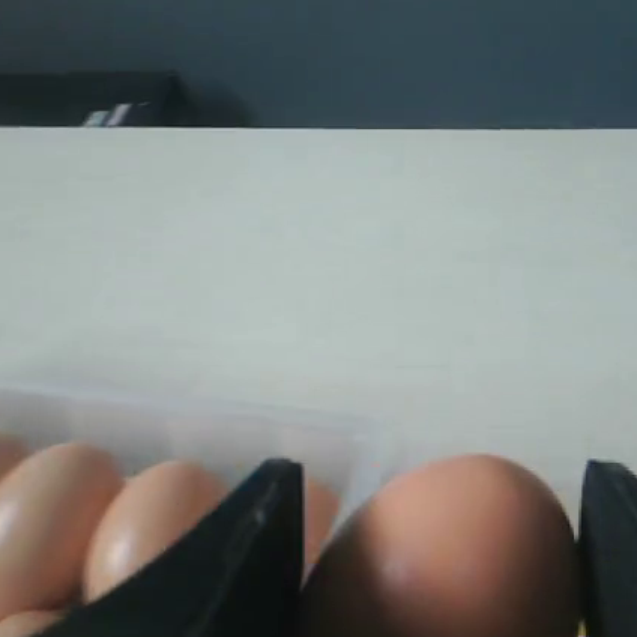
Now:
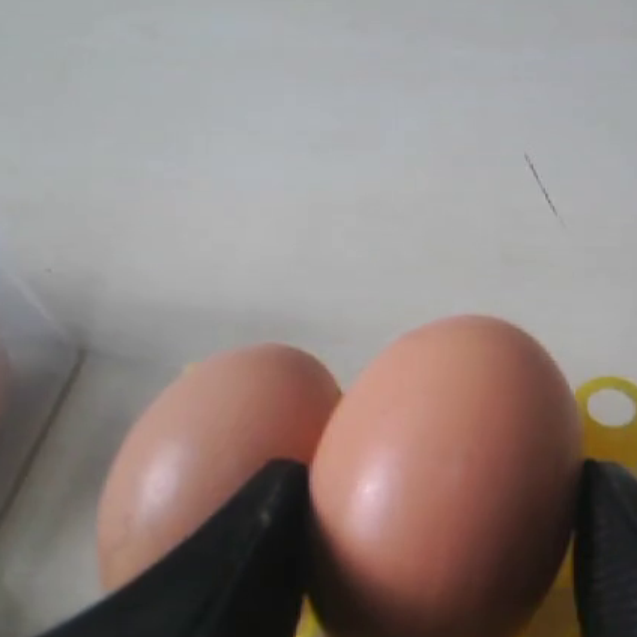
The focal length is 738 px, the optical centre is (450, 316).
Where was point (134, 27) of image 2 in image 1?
[393, 232]
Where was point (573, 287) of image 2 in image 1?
out of view
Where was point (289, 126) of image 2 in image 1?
[540, 318]
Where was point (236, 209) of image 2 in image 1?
[510, 394]
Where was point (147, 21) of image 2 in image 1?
[403, 226]
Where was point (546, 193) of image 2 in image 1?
out of view
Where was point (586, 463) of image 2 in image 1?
on the gripper
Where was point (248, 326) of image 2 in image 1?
hidden
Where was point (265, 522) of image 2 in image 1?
on the gripper
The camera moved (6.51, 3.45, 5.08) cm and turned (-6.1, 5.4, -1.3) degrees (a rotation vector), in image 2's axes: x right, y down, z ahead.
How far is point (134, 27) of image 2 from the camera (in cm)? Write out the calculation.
Same point in image 1: (393, 232)
Lens distortion: small
Without the rotation = (393, 232) rotated by (6.1, -5.4, 1.3) degrees = (323, 147)
Shift in x = 323 − 134 = 189 px
Pixels from centre = 323 − 450 = -127 px
Depth = (focal length × move right − pixels from centre × move ahead) ÷ shift = (738 × 6.51 − (-127) × 5.08) ÷ 189 = (4804.38 − (-645.16)) ÷ 189 = 5449.54 ÷ 189 = 28.8 cm
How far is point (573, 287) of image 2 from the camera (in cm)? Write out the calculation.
Same point in image 1: out of view, so can't triangulate
Estimated depth ≈ 21.5 cm
